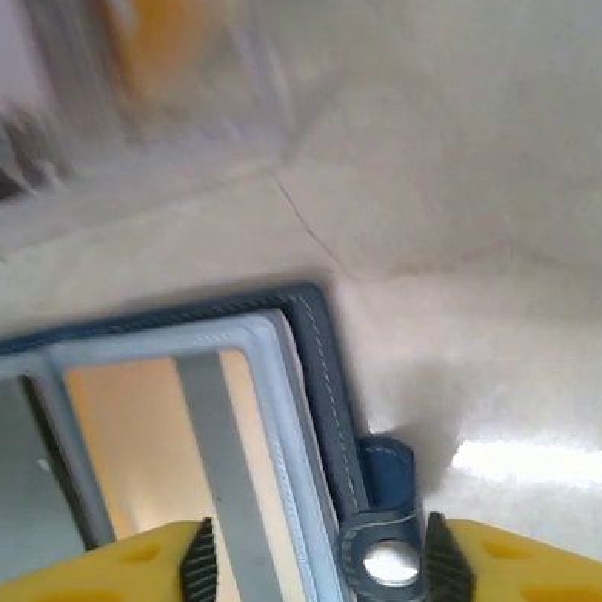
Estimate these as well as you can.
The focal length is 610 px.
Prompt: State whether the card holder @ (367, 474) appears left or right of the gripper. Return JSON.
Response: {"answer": "right"}

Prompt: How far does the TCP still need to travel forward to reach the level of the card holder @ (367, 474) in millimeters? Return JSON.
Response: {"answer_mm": 49}

